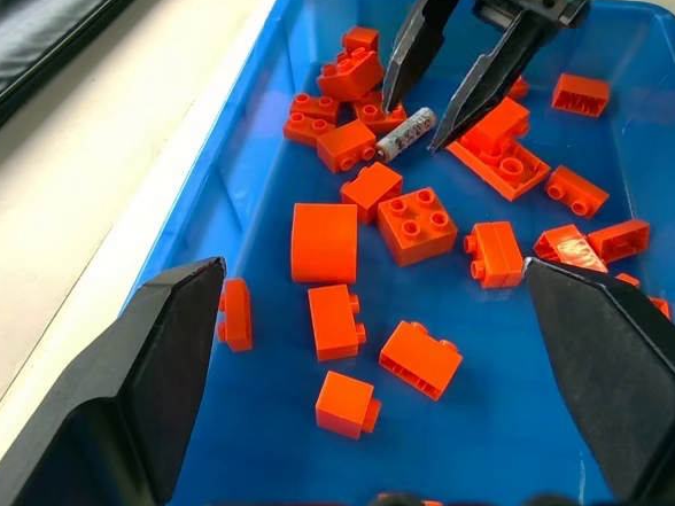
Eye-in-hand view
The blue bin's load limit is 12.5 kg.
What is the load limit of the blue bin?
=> 12.5 kg
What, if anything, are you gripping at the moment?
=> Nothing is held between my fingers.
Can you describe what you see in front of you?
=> A blue plastic bin holds many scattered orange-red toy building bricks, along with a small pale cylinder with printing on it that looks like a battery. Two dark fingers come in from the lower left and right, and another dark two-pronged tool reaches in from the top. A pale surface with a black padded-looking object lies to the left of the bin.
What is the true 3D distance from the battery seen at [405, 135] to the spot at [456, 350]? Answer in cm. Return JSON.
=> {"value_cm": 12.6}
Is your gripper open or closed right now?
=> Wide open
